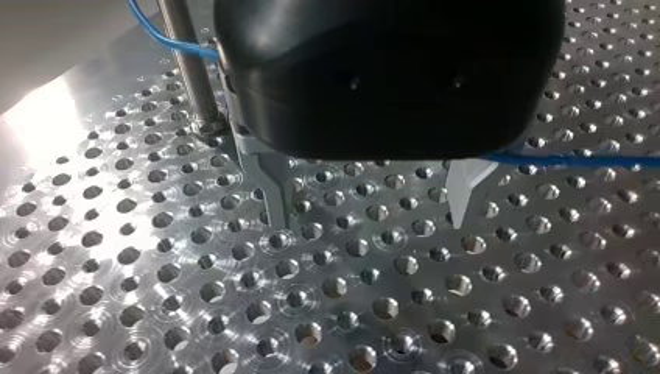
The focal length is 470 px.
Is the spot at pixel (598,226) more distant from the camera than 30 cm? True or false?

false

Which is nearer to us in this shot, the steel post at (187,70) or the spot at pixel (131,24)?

The nearer one is the steel post at (187,70).

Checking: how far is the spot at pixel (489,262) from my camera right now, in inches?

Estimated at 7.0 in.

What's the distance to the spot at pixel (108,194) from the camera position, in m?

The camera is 0.213 m from the spot at pixel (108,194).

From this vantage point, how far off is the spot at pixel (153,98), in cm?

That's 26.0 cm.

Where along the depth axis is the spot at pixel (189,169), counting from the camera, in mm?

Close to 222 mm.

